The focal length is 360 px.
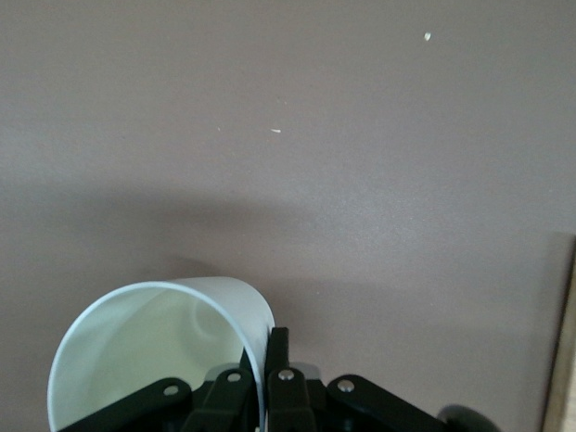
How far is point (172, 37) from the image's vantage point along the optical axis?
9.51 inches

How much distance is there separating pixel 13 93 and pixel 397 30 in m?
0.26

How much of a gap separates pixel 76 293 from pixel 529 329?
1.032 feet

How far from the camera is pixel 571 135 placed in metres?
0.25

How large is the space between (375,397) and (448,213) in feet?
0.58

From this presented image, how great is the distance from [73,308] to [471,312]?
0.27 m

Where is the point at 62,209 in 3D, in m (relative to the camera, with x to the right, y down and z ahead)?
(-0.151, -0.004, 0.240)

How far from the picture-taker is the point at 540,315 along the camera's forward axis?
0.824 ft

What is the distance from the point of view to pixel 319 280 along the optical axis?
246 millimetres

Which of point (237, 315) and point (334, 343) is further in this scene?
point (334, 343)

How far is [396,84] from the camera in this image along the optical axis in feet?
0.81

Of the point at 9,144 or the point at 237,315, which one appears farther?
the point at 9,144

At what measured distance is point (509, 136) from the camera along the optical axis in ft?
0.82

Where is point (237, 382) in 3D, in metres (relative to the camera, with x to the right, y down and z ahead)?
(-0.016, 0.053, 0.115)

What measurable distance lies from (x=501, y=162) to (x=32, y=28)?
33.2 centimetres

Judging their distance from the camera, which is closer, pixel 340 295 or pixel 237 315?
pixel 237 315

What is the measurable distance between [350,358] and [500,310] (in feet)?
0.37

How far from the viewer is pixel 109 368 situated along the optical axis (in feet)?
0.49

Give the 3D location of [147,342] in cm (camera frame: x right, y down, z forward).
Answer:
(-6.8, 6.2, 17.5)

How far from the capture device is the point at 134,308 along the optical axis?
16.6cm

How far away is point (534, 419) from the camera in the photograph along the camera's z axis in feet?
0.82
